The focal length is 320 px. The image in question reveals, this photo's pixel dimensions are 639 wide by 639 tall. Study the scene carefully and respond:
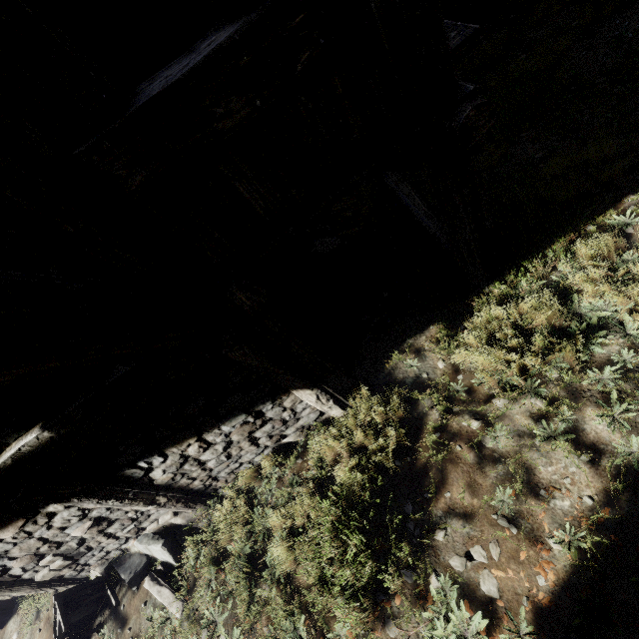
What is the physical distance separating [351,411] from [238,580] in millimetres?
2257

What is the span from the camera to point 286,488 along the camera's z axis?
3.72 meters

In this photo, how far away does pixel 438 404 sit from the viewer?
3.28m

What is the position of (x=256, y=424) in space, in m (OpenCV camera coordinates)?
(-0.70, 1.17, 3.55)

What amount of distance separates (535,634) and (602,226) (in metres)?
3.73

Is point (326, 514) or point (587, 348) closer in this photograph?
point (587, 348)

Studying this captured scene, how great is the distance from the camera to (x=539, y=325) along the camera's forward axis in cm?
321

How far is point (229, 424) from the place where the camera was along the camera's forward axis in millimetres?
3328

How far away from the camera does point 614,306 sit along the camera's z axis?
9.22 feet

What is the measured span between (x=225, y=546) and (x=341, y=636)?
1.73 m

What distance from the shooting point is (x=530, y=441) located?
9.04 ft

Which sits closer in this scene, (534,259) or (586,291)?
(586,291)

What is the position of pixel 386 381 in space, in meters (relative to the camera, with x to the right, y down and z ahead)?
(0.83, 0.77, 3.96)

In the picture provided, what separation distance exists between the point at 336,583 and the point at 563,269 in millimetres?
3896

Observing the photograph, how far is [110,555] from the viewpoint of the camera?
4.60 meters

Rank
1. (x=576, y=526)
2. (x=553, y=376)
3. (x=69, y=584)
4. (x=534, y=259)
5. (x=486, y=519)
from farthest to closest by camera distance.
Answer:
(x=69, y=584) → (x=534, y=259) → (x=553, y=376) → (x=486, y=519) → (x=576, y=526)

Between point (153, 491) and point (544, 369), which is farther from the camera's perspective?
point (153, 491)

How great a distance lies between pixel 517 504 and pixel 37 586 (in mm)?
6121

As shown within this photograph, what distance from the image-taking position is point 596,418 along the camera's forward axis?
102 inches

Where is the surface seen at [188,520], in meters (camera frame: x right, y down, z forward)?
(-1.76, 2.70, 4.28)

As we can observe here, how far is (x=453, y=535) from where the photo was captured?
106 inches

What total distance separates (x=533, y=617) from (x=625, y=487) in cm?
110

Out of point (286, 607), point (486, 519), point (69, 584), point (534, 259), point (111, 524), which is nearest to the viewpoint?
point (486, 519)
